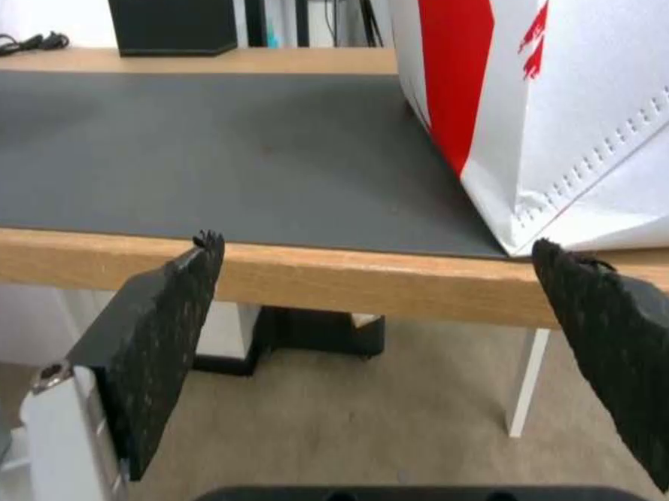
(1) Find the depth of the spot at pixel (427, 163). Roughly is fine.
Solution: The depth is 31 cm.
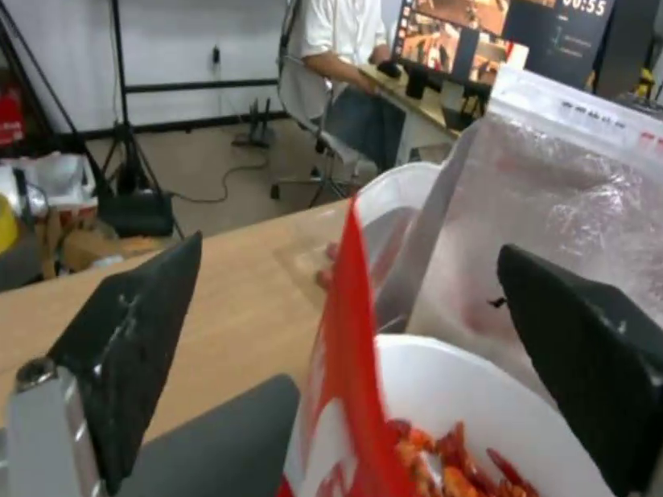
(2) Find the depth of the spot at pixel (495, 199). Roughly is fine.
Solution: The depth is 38 cm.
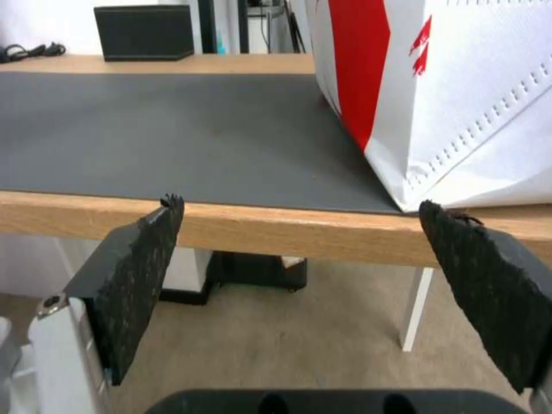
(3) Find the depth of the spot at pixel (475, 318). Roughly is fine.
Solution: The depth is 9 cm.
